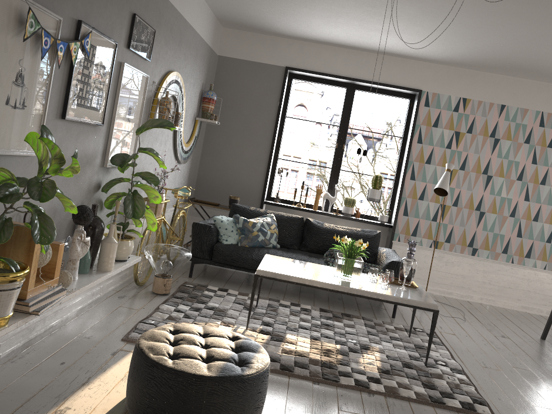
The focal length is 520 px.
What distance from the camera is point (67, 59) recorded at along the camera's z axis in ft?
10.1

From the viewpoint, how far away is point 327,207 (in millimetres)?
7191

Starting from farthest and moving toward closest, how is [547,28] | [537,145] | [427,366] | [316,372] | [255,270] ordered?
[537,145], [255,270], [547,28], [427,366], [316,372]

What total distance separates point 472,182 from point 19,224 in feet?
18.7

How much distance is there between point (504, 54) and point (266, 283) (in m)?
3.69

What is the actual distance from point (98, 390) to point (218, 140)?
15.1 feet

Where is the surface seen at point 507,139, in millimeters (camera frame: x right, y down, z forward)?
(3031, -885, 6738)

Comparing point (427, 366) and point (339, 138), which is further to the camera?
point (339, 138)

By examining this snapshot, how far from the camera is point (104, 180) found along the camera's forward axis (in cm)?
402

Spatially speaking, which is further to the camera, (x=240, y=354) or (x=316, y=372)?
(x=316, y=372)

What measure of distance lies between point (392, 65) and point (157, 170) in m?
3.46

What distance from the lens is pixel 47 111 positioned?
9.61 feet

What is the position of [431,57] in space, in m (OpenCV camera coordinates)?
(1.97, -1.88, 6.45)

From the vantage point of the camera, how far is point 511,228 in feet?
22.4

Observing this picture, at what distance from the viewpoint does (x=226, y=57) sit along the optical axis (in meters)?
6.94

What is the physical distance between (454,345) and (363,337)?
968 millimetres

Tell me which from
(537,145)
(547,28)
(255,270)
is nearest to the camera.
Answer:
(547,28)

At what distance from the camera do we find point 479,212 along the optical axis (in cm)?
684

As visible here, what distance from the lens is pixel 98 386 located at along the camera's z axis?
114 inches

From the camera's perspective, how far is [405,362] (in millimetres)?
4070

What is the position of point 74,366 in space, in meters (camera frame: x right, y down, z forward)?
(-1.16, 0.92, 3.07)

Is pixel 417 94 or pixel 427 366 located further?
pixel 417 94

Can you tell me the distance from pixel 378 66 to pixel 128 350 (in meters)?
4.95
